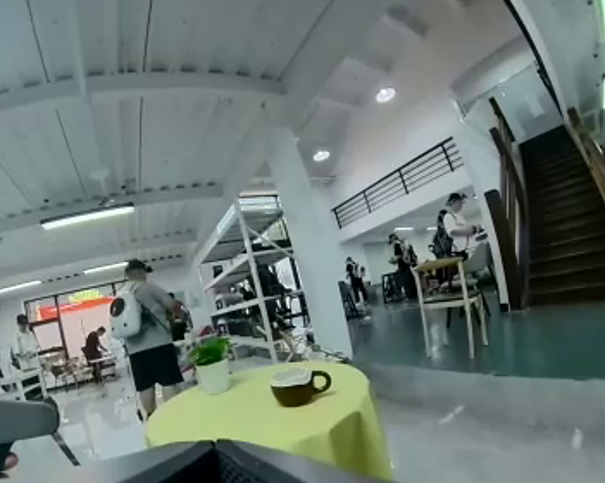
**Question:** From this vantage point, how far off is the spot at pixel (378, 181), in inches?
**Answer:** 280.3 in

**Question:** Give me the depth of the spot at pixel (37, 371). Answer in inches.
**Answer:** 77.7 in

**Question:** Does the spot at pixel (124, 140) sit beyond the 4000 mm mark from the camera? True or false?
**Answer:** false

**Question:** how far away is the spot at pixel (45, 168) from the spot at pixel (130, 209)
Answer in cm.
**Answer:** 109.1 cm

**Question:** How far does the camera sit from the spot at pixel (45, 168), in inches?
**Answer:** 73.5 in

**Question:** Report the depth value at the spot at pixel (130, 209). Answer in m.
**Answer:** 2.746 m

